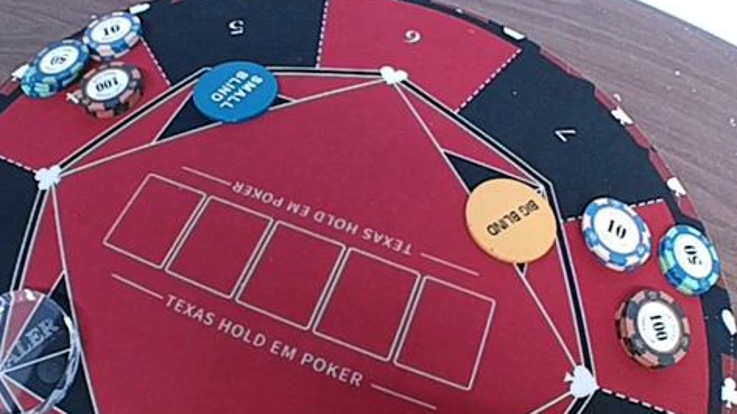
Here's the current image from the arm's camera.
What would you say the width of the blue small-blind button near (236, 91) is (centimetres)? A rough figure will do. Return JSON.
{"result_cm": 5}

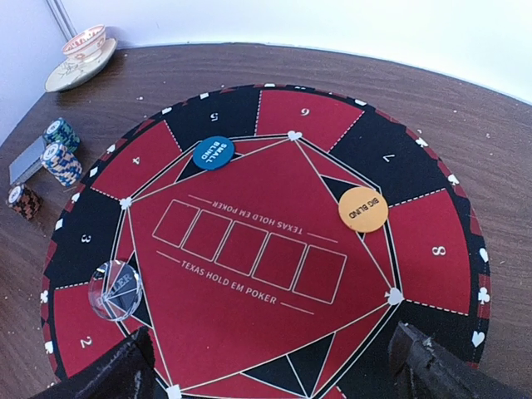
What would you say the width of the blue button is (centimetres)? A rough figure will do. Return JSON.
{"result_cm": 5}

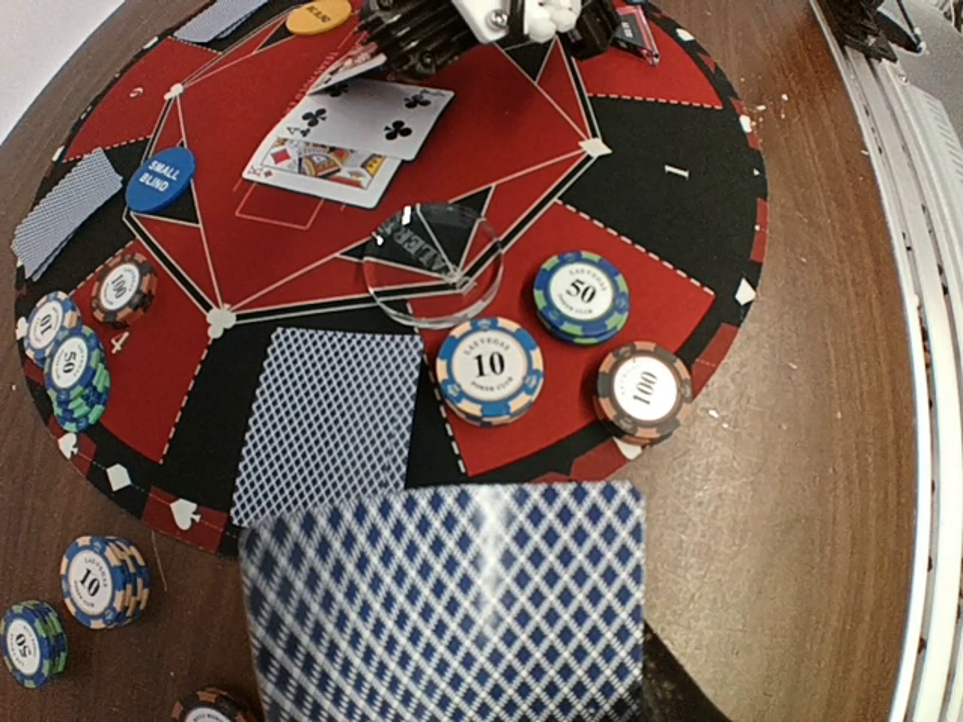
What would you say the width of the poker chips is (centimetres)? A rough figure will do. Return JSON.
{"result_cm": 4}

